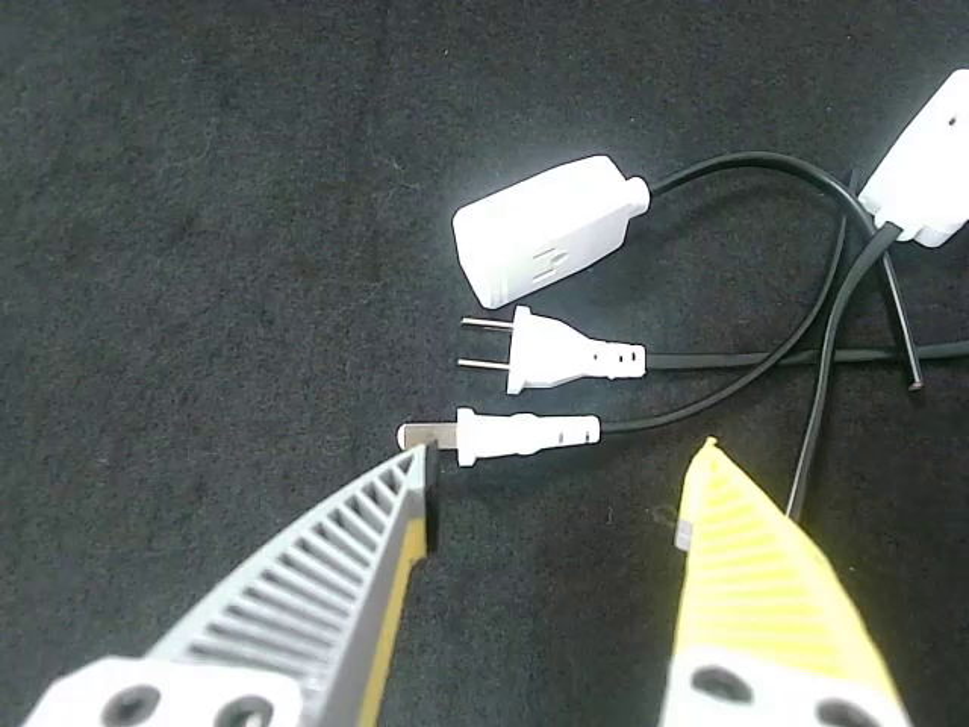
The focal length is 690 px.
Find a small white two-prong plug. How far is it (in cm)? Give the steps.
Location: (550, 355)
Edge pixels: (546, 316), (555, 385)
Span in pixels = sqrt((555 - 546)**2 + (385 - 316)**2) = 70 px
Physical span ~ 2.0 cm
Distance = focal length * physical span / span in pixels = 690 * 2.0 / 70 = 19.7 cm
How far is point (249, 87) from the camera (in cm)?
24.9
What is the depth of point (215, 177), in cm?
23.4
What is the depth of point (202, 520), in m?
0.191
